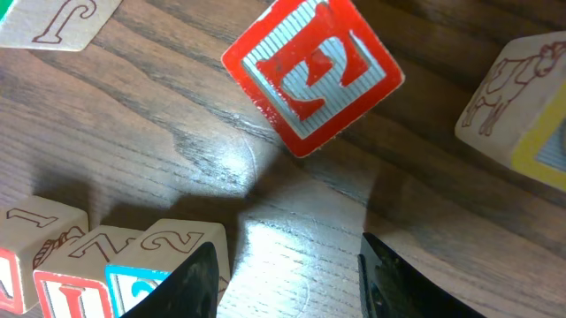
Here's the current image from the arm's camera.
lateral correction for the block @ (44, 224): left
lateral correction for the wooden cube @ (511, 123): right
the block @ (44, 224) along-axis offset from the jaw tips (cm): 1.8
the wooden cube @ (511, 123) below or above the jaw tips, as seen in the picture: above
